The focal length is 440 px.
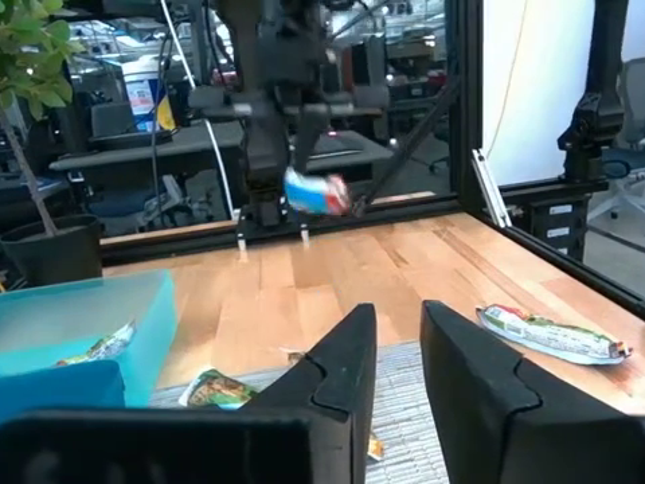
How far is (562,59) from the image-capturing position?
2.516ft

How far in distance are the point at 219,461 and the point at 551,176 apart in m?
0.95

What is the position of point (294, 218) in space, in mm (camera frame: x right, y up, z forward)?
(-47, 41, 772)

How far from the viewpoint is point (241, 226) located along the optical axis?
779mm

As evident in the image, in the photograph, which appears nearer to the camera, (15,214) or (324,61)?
(324,61)

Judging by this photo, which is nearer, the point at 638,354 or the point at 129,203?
the point at 638,354

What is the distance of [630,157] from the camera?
8.185 feet

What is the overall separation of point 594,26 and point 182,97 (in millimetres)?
1045

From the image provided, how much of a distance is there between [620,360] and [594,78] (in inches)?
23.48

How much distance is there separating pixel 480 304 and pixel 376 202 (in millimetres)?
385

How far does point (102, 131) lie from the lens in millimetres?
1199

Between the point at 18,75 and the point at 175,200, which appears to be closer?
the point at 18,75

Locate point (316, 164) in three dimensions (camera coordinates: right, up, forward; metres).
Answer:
(-0.013, 0.188, 1.066)

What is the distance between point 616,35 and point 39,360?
37.25 inches

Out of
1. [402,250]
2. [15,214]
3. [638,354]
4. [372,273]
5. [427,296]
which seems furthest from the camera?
[15,214]

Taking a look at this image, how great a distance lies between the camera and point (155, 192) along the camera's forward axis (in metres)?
1.05

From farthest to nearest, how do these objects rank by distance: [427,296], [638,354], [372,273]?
[372,273] > [427,296] > [638,354]

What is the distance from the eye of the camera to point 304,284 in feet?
1.91

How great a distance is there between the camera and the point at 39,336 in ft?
1.66

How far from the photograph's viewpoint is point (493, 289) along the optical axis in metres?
0.50

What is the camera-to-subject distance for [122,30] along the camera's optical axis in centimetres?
125.0

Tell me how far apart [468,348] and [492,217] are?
2.258ft

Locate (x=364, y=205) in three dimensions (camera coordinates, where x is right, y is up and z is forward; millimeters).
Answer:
(76, 65, 768)
